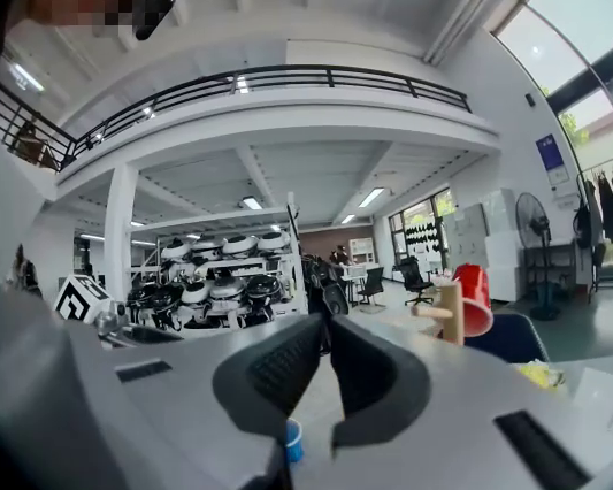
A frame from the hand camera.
**How far does the red cup at pixel column 475, row 299 lie from the point of view of this shot? (Unit: feet) Reply in plain English.**
It's roughly 0.5 feet from the lens.

**Report the depth value at the spot at pixel column 445, row 119. (Unit: feet) Reply in plain English.**
I'd estimate 4.9 feet.

**Which sits closer to the camera, the spot at pixel column 359, row 94 or the spot at pixel column 250, row 147, in this frame? Reply in plain English.**
Should be the spot at pixel column 359, row 94.

**Which is farther out, the spot at pixel column 451, row 112 or the spot at pixel column 355, row 165? Reply in plain English.**
That would be the spot at pixel column 355, row 165.

**Depth to the spot at pixel column 480, row 212, please. (Unit: feet) Reply in plain English.**
Approximately 6.4 feet.

**Estimate the camera's range to the spot at pixel column 376, row 104. (Unit: feet) Reply in plain English.**
Somewhere near 4.7 feet.

**Estimate, in the real 3D scene, the distance from the spot at pixel column 250, row 147 to the red cup at pixel column 475, row 299. (Unit: feet) Reply in plain English.**
My estimate is 8.6 feet.

**Please determine how far apart the spot at pixel column 451, row 112 and the spot at pixel column 355, row 165 are. (Unit: feet) Reply in plain English.**
Approximately 5.8 feet.

